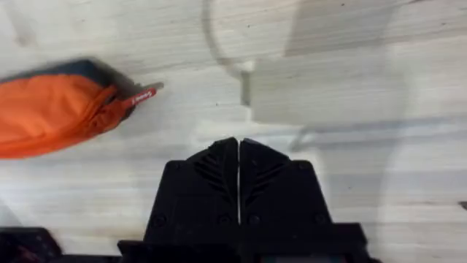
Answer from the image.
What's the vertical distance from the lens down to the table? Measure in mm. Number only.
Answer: 256
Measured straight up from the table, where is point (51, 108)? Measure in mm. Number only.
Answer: 68
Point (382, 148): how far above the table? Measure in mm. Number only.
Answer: 0
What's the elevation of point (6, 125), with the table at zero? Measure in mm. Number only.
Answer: 82
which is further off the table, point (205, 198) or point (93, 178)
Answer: point (205, 198)
